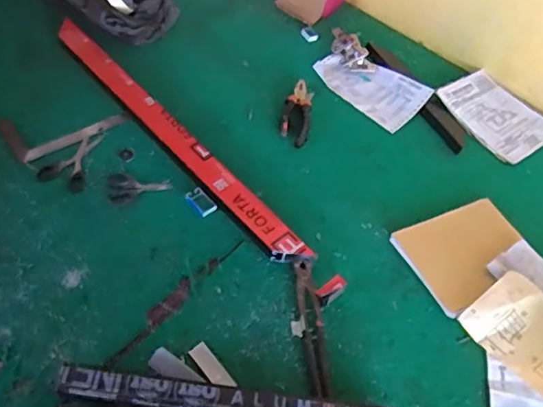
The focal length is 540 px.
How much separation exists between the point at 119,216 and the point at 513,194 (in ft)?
2.400

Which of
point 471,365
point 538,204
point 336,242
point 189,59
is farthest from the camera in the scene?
point 189,59

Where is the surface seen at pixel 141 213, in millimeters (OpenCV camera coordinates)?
(-227, 18, 922)

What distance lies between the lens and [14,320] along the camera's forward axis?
76.7 cm

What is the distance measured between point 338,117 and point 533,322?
507 mm

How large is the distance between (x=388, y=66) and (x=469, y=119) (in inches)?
8.16

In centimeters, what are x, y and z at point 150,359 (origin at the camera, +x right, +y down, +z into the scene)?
(-17.5, 22.5, 76.8)

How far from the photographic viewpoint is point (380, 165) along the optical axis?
3.510ft

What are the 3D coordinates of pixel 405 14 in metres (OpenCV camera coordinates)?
(0.307, -0.440, 1.287)

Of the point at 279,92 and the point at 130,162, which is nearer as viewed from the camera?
the point at 130,162

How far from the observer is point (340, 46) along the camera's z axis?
1240 mm

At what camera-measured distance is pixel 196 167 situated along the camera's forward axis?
0.965m

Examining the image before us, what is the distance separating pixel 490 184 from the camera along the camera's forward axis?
1.068m

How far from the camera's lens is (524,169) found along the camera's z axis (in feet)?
3.614

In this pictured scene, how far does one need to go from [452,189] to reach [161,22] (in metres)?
0.707

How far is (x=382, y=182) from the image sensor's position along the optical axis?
1.044 meters

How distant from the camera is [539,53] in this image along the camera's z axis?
1.146 meters

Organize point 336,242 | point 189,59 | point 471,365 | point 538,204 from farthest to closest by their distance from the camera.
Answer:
point 189,59
point 538,204
point 336,242
point 471,365

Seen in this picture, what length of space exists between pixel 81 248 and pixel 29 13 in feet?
1.783

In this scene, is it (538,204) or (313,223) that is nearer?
(313,223)

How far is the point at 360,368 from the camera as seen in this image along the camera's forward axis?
2.639 feet

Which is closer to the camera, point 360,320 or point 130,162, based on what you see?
point 360,320

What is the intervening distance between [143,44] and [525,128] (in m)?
0.821
